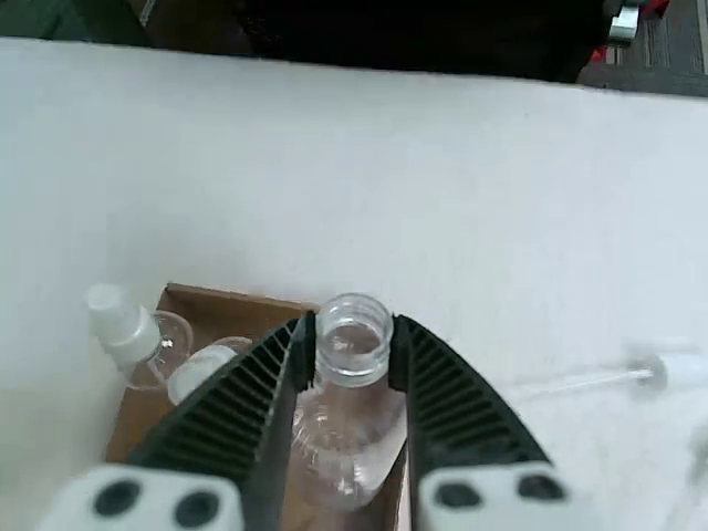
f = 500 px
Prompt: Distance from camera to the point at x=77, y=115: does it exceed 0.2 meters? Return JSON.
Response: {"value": true}

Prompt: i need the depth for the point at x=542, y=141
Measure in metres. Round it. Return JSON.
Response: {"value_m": 0.41}

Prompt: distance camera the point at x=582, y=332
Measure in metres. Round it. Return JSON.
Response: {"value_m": 0.35}

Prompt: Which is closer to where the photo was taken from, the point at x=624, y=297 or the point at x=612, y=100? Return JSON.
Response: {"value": "point at x=624, y=297"}

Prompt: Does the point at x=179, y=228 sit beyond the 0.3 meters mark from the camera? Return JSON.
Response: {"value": true}

